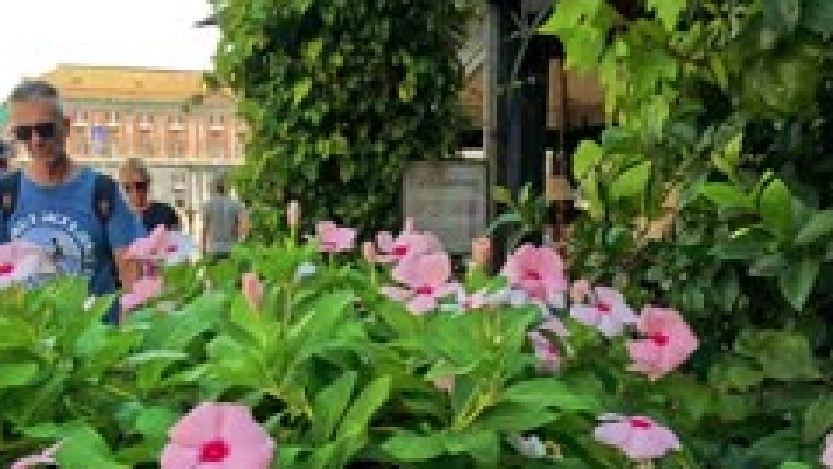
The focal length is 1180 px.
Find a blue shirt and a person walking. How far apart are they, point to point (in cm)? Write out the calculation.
Blue shirt: pixel (64, 229), depth ≈ 376.1 cm
Person walking: pixel (61, 197), depth ≈ 380.4 cm
Difference across the image ≈ 11.0 cm
Depth difference = 380.4 - 376.1 = 4.3 cm
Distance = √(difference across the image² + depth difference²) = √(11.0² + 4.3²) = 11.8 cm
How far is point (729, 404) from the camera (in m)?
1.635
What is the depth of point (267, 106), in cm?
447.7
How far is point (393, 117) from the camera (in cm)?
450.4
